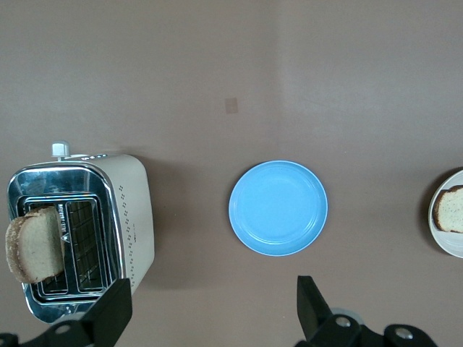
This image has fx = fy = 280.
Question: Relative to the gripper, is the blue plate @ [278, 202] on the right or the left in this photo?
Answer: Right.

Question: Taking the blue plate @ [278, 202] as the fixed target, in which direction, right or left, must the bread slice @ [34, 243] travel within the frame?
Answer: Right.

Question: Consider the toaster. Is the blue plate @ [278, 202] to its right or its left in the image?
Answer: Right.

Question: i need to know: does the blue plate @ [278, 202] go farther from the camera or closer to the camera when it's moved to the bread slice?
Answer: Closer.

